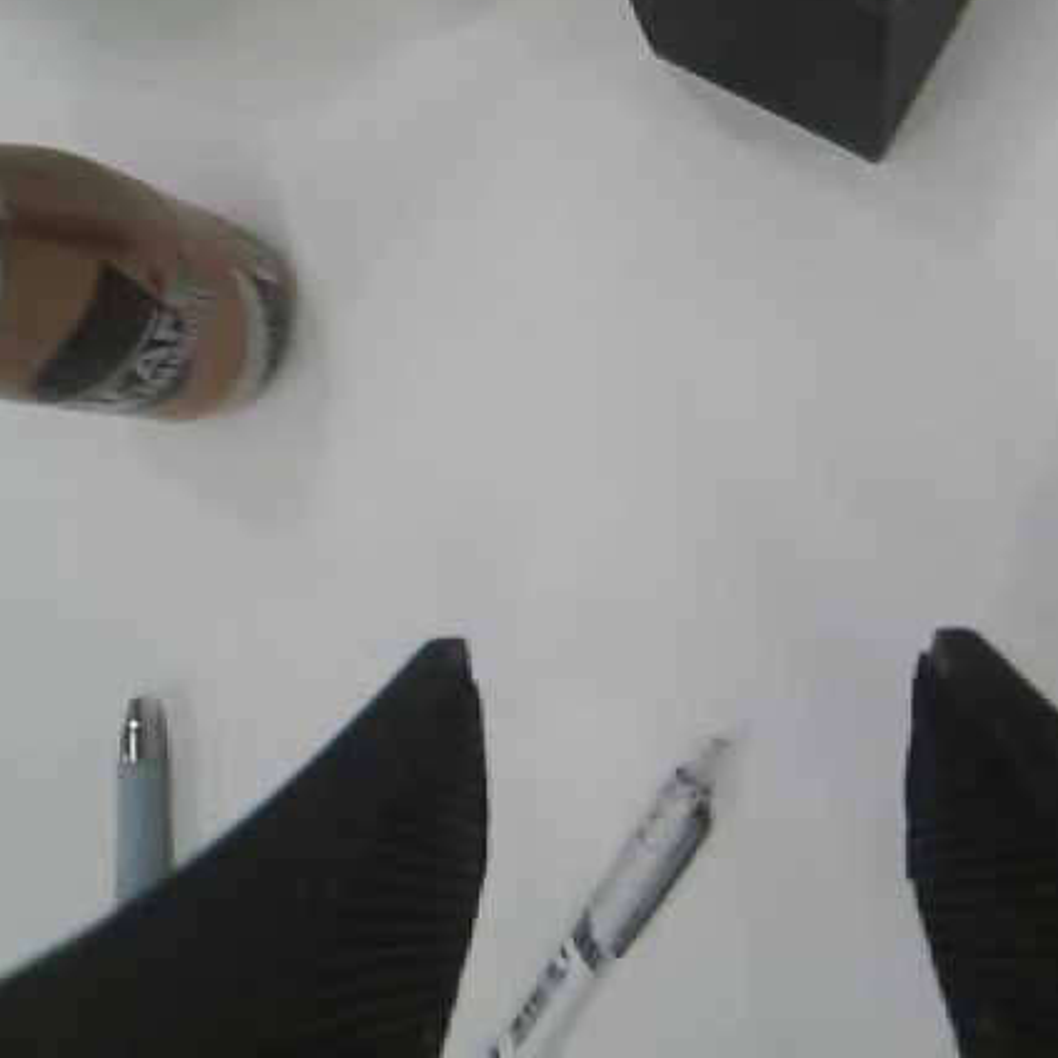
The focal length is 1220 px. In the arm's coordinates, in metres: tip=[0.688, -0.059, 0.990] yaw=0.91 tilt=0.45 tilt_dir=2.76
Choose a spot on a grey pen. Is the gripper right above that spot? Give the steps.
Grey pen: pixel (625, 894)
Spot straight below the gripper: (775, 514)
Gap right in the image ≈ -0.039 m
Gap up in the image ≈ -0.096 m
Image right, in the arm's axes = (cos(yaw), sin(yaw)) = (cos(0.91), sin(0.91)) = (0.614, 0.790)
Image up, in the arm's axes = (-sin(yaw), cos(yaw)) = (-0.790, 0.614)
Move = gap right * image right + gap up * image up = -0.039 * (0.614, 0.790) + (-0.096) * (-0.790, 0.614) = (0.052, -0.090) m
New position = tip + move = (0.688, -0.059) + (0.052, -0.090) = (0.740, -0.149) m
Distance to move = sqrt(0.052^2 + (-0.090)^2) = 0.104 m
Lined up (within 0.02 m)? 0.104 >= 0.02, so no
